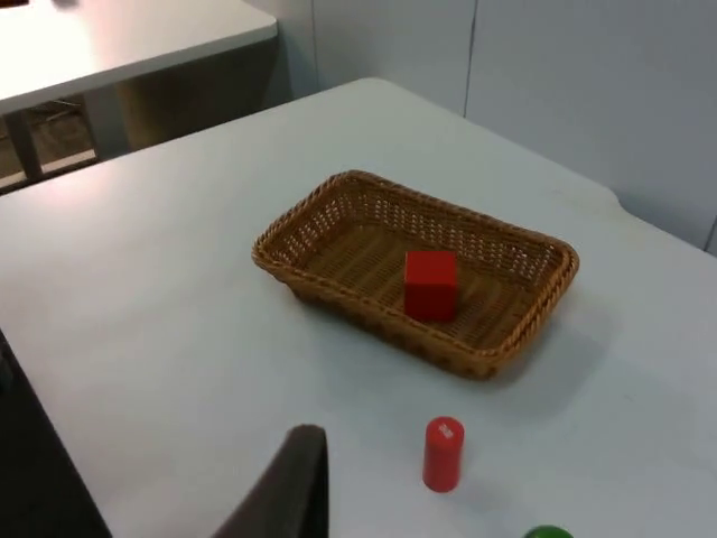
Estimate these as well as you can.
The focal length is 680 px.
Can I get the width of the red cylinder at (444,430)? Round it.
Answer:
I'd put it at 3 centimeters.
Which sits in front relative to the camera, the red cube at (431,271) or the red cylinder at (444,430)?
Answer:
The red cylinder is nearer the lens.
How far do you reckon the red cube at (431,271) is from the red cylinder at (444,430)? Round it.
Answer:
Around 19 centimeters, point to point.
